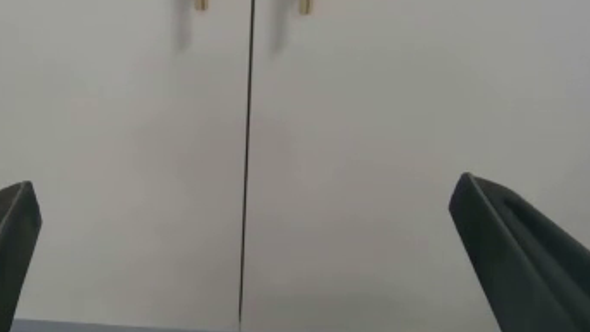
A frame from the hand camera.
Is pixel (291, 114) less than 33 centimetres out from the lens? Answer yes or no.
no
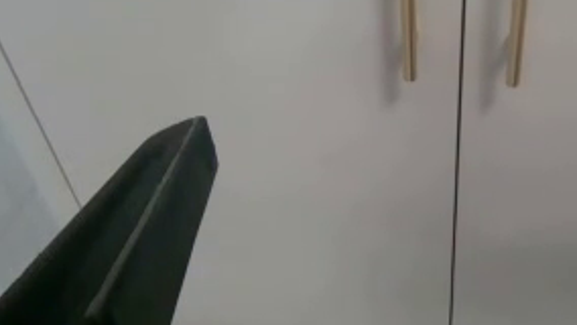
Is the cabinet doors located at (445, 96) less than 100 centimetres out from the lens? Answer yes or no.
yes
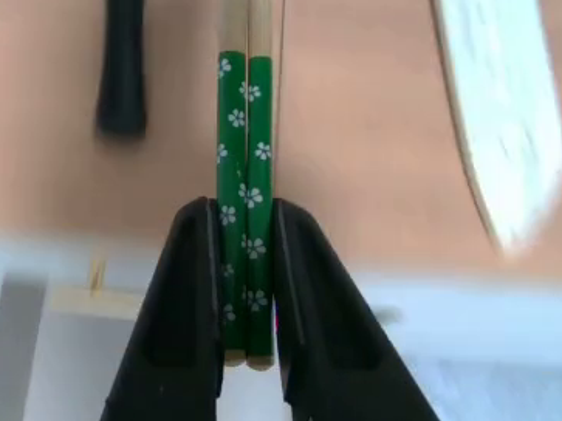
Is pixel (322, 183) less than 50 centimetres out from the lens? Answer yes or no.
yes
